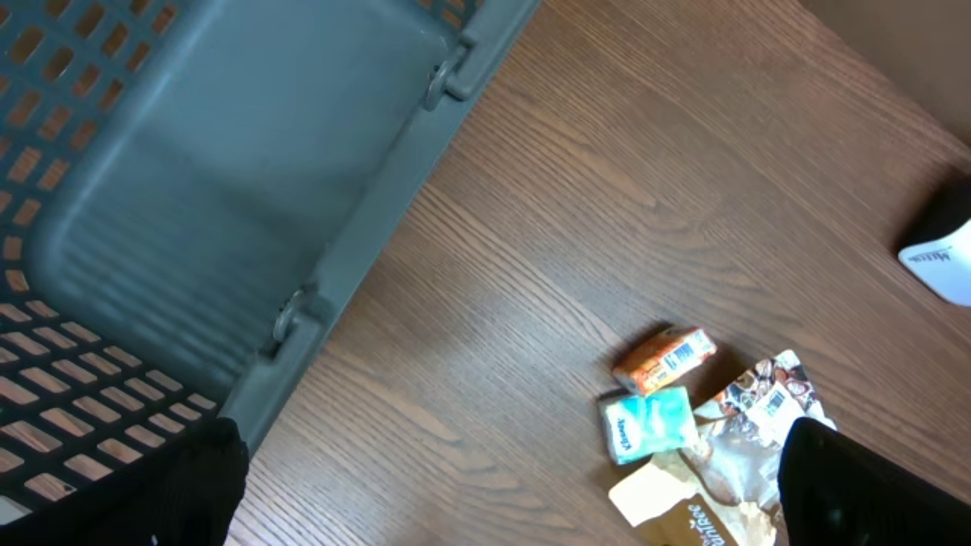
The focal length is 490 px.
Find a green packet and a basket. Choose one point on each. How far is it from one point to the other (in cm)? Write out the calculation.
Green packet: pixel (648, 422), depth ≈ 42.5 cm
Basket: pixel (231, 129), depth ≈ 40.7 cm
Difference across the image ≈ 43.1 cm
Depth difference = 42.5 − 40.7 = 1.8 cm
Total distance = √(difference across the image² + depth difference²) = √(43.1² + 1.8²) = 43.1 cm
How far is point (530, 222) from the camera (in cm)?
45.3
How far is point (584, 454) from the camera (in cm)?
44.8
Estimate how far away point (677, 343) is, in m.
0.409
